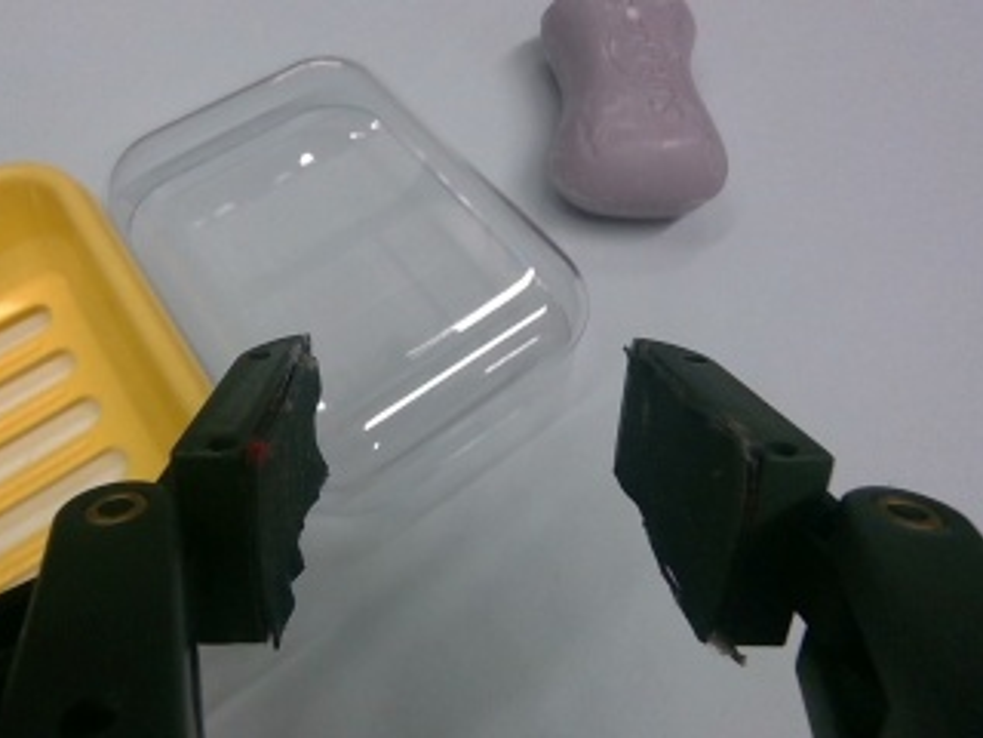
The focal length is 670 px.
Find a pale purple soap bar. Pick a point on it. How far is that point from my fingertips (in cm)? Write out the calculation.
Where the fingertips would meet: pixel (465, 413), depth ≈ 11.4 cm
Pale purple soap bar: pixel (637, 155), depth ≈ 18.6 cm
Ahead = object depth - fingertip depth = 18.6 - 11.4 = 7.2 cm
Right of the fingertips ≈ 5.4 cm
Down from the fingertips ≈ -6.7 cm
Total distance = √(ahead² + right² + down²) = √(7.2² + 5.4² + (-6.7)²) = 11.2 cm
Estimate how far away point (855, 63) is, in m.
0.24
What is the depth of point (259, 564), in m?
0.07
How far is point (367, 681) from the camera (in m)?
0.15
